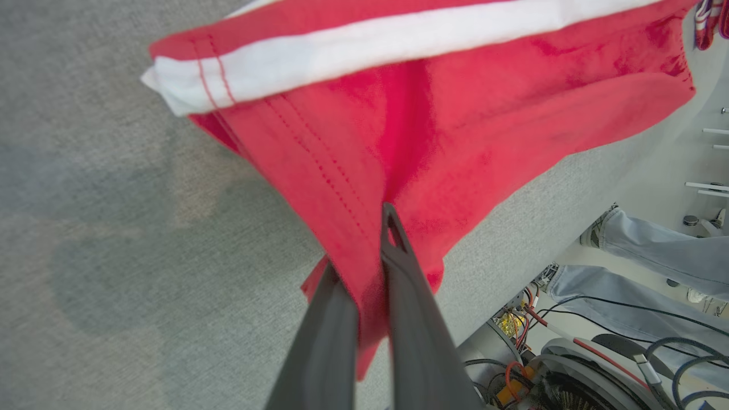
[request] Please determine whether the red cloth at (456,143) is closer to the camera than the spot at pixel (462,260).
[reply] yes
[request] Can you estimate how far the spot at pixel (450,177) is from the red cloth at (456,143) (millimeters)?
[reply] 20 mm
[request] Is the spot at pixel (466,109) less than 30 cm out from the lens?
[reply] yes
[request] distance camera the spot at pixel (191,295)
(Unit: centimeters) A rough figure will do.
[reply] 13 cm
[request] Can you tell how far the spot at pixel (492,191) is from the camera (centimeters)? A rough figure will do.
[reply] 18 cm
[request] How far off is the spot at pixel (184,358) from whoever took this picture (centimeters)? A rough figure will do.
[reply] 13 cm
